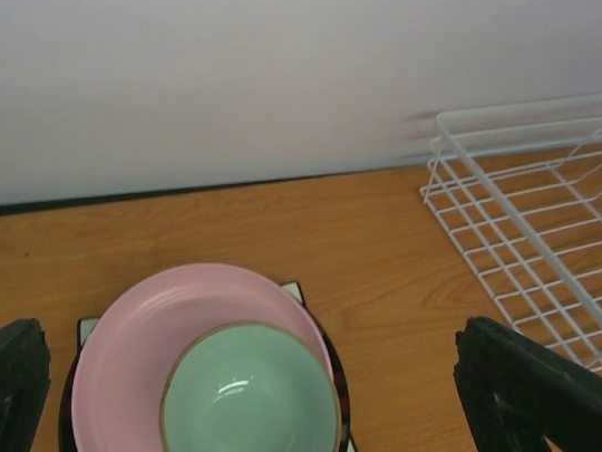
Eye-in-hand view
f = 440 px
Relative to my fingertips, how far to the side is the pink plate at pixel (137, 340)? Round it.

About 9 centimeters left, I think.

Tool tip moves 40 centimeters along its heading. Still short of the mint-green bowl at pixel (249, 390) afterwards?

no

Along the gripper's own up/down axis, how far is the mint-green bowl at pixel (249, 390) from the gripper's pointing line? Round it.

It's 20 centimeters down.

